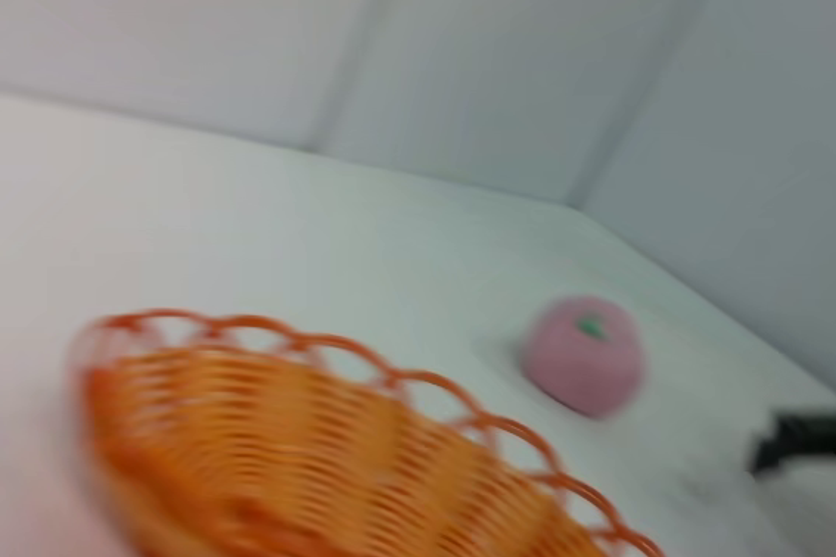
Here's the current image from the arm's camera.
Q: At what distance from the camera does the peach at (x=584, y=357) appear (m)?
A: roughly 0.434 m
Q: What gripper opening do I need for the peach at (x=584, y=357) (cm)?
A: roughly 6.4 cm
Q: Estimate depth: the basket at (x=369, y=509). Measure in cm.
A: roughly 27.6 cm
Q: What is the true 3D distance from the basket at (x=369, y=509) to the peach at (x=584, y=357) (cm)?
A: roughly 18.5 cm
